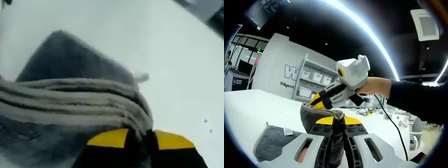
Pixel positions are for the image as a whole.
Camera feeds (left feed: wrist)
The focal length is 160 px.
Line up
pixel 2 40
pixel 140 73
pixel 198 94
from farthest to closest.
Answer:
pixel 198 94 → pixel 140 73 → pixel 2 40

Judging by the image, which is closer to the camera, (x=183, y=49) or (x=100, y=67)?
(x=100, y=67)

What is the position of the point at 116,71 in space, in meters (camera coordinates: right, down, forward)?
(0.008, -0.021, 0.285)

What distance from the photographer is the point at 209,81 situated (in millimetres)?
460

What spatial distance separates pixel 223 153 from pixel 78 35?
476mm

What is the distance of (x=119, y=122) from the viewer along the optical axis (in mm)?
119

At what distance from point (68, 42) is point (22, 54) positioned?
0.084 metres

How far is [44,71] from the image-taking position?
226 millimetres

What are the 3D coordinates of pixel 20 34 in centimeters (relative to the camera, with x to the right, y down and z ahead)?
(-16.8, -8.1, 25.6)

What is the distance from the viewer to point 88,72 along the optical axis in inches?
10.16

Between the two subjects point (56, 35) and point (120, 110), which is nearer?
point (120, 110)

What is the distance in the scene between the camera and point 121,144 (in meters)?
0.096

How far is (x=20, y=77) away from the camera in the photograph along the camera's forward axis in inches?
8.18

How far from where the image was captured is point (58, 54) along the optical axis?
24.6 centimetres

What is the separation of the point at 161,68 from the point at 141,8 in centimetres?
20.5

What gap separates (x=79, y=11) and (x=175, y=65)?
28.0 centimetres

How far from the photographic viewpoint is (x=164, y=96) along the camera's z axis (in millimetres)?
349
